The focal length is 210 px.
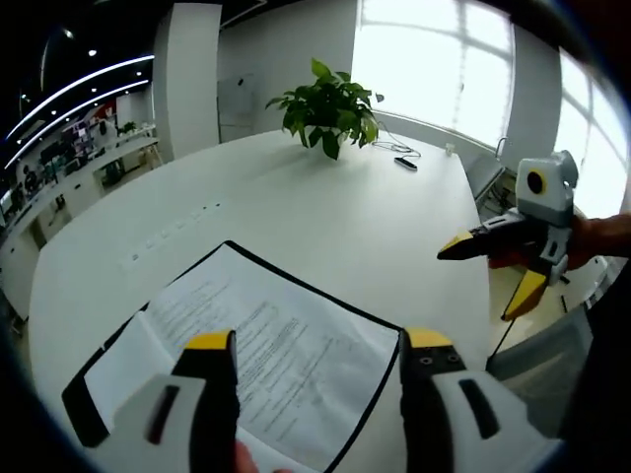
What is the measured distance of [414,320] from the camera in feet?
0.807

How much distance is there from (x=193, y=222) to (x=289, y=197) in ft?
0.749

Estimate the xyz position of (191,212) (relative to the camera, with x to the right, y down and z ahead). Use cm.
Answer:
(-29.2, -5.6, 41.6)

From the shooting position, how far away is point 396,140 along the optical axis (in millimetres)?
1270

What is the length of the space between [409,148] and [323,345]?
1.253 meters

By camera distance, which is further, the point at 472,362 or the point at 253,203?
the point at 253,203

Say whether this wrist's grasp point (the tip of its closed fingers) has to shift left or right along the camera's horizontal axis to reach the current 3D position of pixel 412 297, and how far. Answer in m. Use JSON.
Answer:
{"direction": "right", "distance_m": 0.137}

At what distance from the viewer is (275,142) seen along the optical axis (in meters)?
0.942

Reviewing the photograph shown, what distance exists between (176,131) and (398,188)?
2601mm

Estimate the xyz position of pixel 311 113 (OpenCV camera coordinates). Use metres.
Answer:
(-0.024, -0.413, 0.612)

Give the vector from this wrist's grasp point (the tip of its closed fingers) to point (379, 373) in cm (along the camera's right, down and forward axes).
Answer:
(6.1, 8.6, 6.2)

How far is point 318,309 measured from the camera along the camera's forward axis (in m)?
0.247

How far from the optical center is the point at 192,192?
49.5 cm

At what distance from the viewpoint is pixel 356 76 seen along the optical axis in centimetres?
178.1

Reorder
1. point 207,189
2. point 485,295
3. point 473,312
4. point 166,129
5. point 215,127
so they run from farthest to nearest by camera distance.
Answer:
point 215,127 → point 166,129 → point 207,189 → point 485,295 → point 473,312

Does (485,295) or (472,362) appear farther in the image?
(485,295)

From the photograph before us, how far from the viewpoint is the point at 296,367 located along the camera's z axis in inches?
7.32

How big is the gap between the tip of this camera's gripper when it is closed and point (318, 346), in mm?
111

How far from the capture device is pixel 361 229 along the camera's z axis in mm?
402

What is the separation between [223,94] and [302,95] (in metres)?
2.999

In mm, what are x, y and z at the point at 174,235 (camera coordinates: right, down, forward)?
(-294, -3, 351)

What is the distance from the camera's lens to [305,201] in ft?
1.559

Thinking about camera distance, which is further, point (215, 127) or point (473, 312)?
point (215, 127)

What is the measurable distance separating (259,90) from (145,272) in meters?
2.973

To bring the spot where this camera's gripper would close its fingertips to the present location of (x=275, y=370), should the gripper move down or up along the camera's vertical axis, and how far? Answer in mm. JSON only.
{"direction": "down", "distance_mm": 81}

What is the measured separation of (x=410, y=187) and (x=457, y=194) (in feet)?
0.692

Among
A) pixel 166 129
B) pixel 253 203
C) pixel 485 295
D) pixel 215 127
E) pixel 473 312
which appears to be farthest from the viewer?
pixel 215 127
